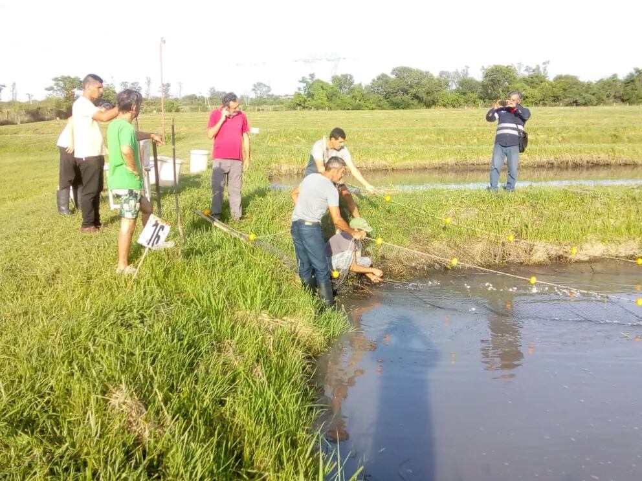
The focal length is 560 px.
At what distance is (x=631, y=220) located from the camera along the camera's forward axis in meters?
9.76

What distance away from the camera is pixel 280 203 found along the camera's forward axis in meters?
9.63

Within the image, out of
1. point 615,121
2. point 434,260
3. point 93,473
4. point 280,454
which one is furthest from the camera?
point 615,121

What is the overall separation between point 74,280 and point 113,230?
2.39m

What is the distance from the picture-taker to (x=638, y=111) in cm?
4597

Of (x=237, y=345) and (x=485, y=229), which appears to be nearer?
(x=237, y=345)

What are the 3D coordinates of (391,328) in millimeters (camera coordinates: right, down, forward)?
(837, 1046, 6621)

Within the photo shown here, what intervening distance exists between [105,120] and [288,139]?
70.2 ft

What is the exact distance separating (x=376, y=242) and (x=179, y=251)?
9.10 feet

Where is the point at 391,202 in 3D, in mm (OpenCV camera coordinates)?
(1260, -673, 9875)

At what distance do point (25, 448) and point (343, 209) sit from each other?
6759mm

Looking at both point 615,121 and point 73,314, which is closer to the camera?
point 73,314

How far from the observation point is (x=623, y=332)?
21.4 feet

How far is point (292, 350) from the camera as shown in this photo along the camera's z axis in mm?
5191

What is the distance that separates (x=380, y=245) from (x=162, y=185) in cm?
516

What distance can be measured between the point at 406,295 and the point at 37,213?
6.33 metres

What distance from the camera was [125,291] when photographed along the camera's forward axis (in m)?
5.21

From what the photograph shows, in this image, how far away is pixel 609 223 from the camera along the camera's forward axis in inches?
382

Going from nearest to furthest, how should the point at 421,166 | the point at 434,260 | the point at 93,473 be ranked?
the point at 93,473 < the point at 434,260 < the point at 421,166

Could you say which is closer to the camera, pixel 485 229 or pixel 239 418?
pixel 239 418

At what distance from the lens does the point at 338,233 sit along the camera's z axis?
7.78 m

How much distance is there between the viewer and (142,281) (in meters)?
5.43

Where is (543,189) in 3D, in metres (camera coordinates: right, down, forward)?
(4.25, -0.97, 10.59)
